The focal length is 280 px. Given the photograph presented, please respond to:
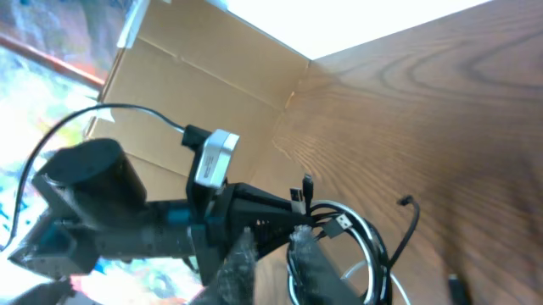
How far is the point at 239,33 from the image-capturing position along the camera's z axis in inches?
37.69

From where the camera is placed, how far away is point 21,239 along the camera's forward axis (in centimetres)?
26.4

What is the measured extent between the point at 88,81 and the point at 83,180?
0.886 metres

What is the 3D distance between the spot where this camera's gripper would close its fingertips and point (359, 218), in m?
0.157

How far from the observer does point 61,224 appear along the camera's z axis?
0.243 metres

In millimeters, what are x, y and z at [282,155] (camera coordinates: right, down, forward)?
(41, 14, 873)

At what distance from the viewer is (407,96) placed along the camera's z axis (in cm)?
45.1

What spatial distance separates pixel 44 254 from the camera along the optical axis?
242 mm

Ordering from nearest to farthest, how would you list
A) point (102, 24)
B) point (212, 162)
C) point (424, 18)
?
point (212, 162)
point (424, 18)
point (102, 24)

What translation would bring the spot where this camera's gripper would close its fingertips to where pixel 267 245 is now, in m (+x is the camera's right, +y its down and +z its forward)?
(-0.001, 0.054, 0.166)

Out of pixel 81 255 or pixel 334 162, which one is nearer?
pixel 81 255

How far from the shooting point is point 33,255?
24.2cm

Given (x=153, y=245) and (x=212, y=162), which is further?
(x=153, y=245)

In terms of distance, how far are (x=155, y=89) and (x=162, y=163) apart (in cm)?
27.4

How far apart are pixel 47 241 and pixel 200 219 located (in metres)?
0.146

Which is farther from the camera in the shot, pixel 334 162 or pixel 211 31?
pixel 211 31

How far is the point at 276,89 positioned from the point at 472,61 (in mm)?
728

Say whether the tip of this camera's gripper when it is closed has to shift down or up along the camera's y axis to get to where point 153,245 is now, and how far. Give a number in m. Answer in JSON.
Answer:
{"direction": "down", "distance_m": 0.052}

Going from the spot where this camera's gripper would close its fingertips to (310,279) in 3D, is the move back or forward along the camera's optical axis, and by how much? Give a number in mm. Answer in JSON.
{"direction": "back", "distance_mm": 34}

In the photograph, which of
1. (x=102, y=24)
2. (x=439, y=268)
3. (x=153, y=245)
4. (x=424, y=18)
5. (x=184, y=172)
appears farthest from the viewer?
(x=184, y=172)

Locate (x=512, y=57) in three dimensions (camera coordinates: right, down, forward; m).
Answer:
(0.281, -0.109, 0.315)

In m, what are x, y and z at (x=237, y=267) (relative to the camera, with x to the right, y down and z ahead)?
(-0.007, 0.028, 0.066)

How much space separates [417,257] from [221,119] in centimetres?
82.5

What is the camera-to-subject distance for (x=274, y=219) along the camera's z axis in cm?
25.2

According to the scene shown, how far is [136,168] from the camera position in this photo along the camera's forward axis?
39.83 inches

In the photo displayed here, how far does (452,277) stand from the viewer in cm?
27.3

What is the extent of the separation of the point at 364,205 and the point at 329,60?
1.836 ft
